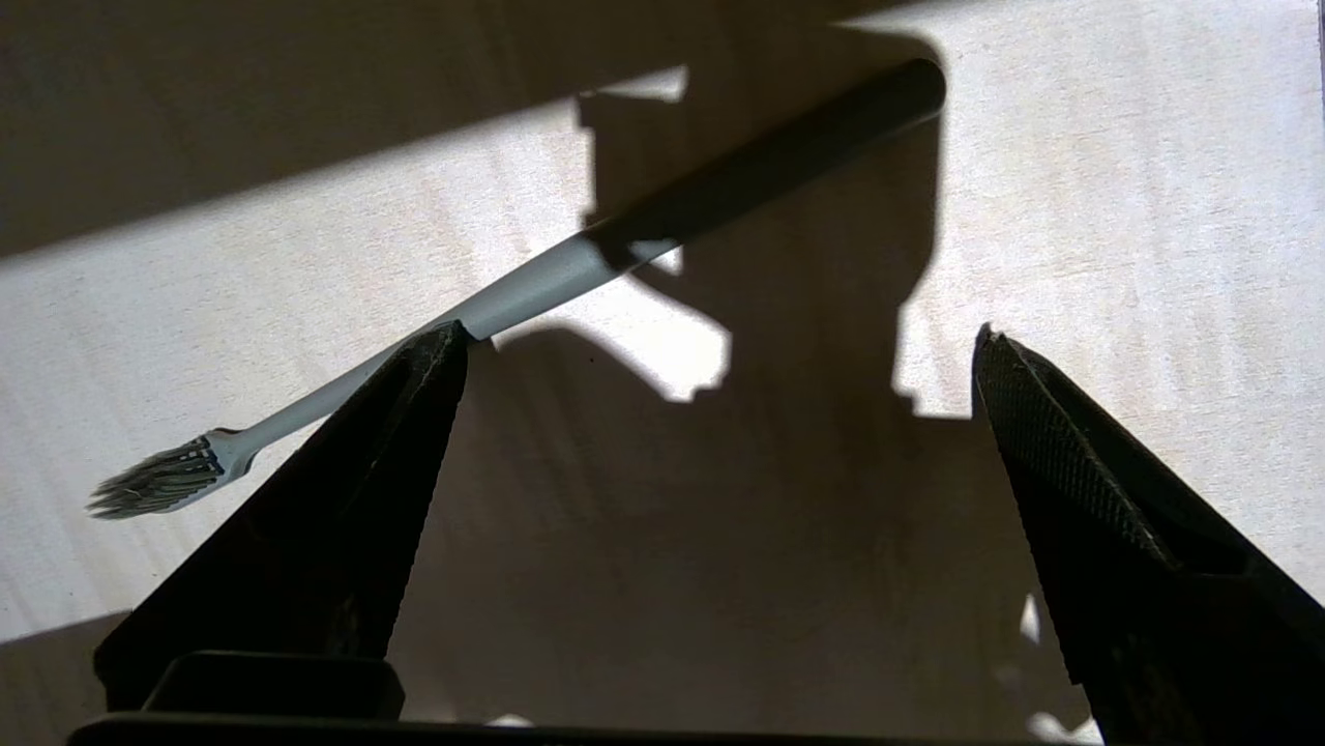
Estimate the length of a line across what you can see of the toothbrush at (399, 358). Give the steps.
Physical size ≈ 19.9 cm
Opposite edges: (96, 516), (944, 75)
Apparent size = √((944 − 96)² + (516 − 75)²) = 956 px
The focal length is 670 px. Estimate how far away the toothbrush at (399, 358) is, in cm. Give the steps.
Depth = focal length × physical size / apparent size = 670 × 19.9 / 956 = 13.9 cm
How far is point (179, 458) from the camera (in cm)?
14.4
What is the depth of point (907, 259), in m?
0.122
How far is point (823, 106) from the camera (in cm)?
11.7
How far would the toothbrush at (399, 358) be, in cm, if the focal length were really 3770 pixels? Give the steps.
Depth = focal length × physical size / apparent size = 3770 × 19.9 / 956 = 78.5 cm
